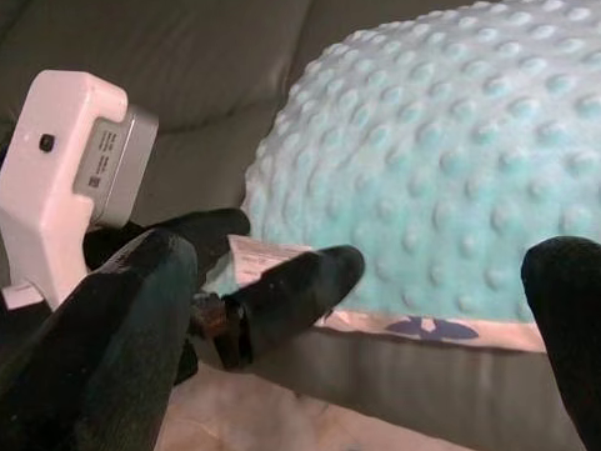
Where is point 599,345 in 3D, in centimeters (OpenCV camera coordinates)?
(4.5, 1.8, 7.4)

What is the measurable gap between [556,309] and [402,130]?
17.3 cm

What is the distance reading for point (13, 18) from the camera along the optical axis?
2.904 feet

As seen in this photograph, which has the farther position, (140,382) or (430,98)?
(430,98)

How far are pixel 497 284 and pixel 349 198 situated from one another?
84 millimetres

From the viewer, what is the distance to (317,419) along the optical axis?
0.79 meters

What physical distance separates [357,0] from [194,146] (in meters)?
0.22

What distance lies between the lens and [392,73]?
0.910 ft

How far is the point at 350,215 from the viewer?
257 mm

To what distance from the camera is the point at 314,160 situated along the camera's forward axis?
27.8 centimetres

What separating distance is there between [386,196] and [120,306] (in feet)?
0.62

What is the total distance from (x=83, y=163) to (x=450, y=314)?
16.9cm

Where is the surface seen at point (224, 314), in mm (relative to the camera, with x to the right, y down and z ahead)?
(-25, 29, 163)

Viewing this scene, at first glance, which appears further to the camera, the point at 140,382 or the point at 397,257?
the point at 397,257

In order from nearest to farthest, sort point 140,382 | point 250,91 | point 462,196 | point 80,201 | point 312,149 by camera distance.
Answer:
point 140,382
point 80,201
point 462,196
point 312,149
point 250,91

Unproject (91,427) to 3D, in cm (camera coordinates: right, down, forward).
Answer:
(-2.5, 2.4, 6.0)

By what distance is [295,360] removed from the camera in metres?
0.39

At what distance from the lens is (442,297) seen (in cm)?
23.3

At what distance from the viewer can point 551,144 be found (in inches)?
7.98

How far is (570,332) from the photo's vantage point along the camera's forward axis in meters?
0.08

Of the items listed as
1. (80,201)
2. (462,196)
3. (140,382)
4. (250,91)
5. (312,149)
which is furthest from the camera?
(250,91)

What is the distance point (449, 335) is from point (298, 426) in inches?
24.66

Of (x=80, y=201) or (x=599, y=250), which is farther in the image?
(x=80, y=201)
